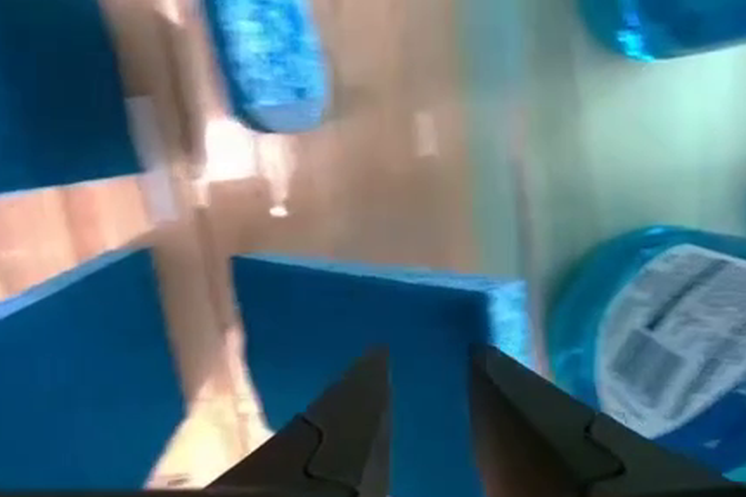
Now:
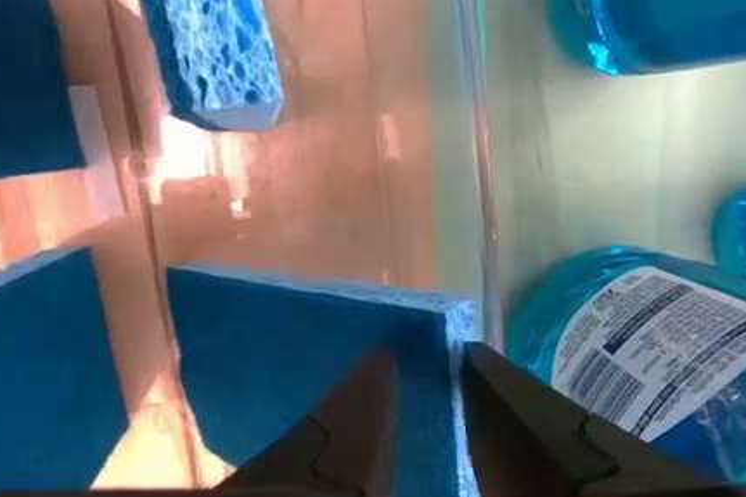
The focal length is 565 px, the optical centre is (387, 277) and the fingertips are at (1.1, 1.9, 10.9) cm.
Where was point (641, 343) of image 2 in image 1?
[681, 319]
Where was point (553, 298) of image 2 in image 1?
[594, 279]
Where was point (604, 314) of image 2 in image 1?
[645, 293]
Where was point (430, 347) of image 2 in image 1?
[478, 325]
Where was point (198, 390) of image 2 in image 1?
[263, 371]
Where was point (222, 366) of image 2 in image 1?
[284, 347]
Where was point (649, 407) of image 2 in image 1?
[691, 381]
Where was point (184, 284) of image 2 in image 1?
[249, 271]
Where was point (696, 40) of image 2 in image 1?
[727, 20]
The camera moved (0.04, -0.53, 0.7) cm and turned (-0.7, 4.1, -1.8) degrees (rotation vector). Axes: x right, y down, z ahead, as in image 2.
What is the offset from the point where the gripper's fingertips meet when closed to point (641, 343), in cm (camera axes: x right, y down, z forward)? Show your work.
Match in image 1: (681, 319)
Lens distortion: small
Without the rotation = (681, 319) rotated by (0.7, -4.1, 1.8) degrees = (630, 319)
Parallax in y = 319 - 343 = -24 px
Pixels from centre = 319 - 277 = 42 px
Depth = (focal length × move down - pixels from centre × move ahead) / parallax = (565 × (-0.53) - 42 × 0.7) / (-24) = (-299.45 - 29.4) / (-24) = -328.85 / (-24) = 13.7 cm
Right of the camera = (x - centre x) × depth / focal length = (641 - 387) × 13.7 / 565 = 6.2 cm
Down from the camera = (y - centre y) × depth / focal length = (343 - 277) × 13.7 / 565 = 1.6 cm
Offset = (right, down, depth) - fingertips = (6.2, 1.6, 13.7) - (1.1, 1.9, 10.9) = (5.1, -0.3, 2.8) cm
Between the fingers? no
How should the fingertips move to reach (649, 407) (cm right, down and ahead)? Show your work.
Match in image 1: (691, 381)
Lens distortion: small
Without the rotation = (691, 381) rotated by (0.7, -4.1, 1.8) degrees = (637, 379)
Parallax in y = 379 - 407 = -28 px
Pixels from centre = 379 - 277 = 102 px
Depth = (focal length × move down - pixels from centre × move ahead) / parallax = (565 × (-0.53) - 102 × 0.7) / (-28) = (-299.45 - 71.4) / (-28) = -370.85 / (-28) = 13.2 cm
Right of the camera = (x - centre x) × depth / focal length = (649 - 387) × 13.2 / 565 = 6.1 cm
Down from the camera = (y - centre y) × depth / focal length = (407 - 277) × 13.2 / 565 = 3.0 cm
Offset = (right, down, depth) - fingertips = (6.1, 3.0, 13.2) - (1.1, 1.9, 10.9) = (5.0, 1.1, 2.3) cm
Between the fingers? no
